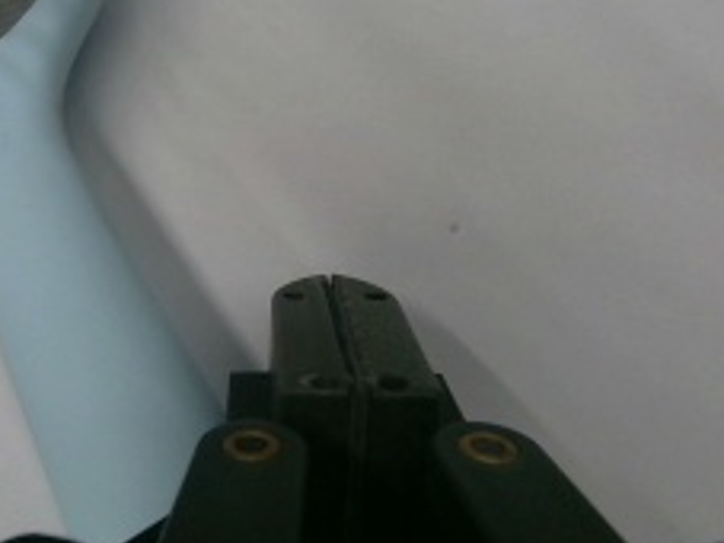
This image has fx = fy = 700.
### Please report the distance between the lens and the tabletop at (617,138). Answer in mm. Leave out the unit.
129

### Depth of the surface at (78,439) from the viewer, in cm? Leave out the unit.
8.1

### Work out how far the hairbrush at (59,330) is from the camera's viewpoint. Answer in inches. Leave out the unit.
3.3

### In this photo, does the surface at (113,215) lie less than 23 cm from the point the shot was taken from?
yes

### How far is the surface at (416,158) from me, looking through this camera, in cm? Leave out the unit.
12.3

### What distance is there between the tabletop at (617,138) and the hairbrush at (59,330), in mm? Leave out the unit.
99

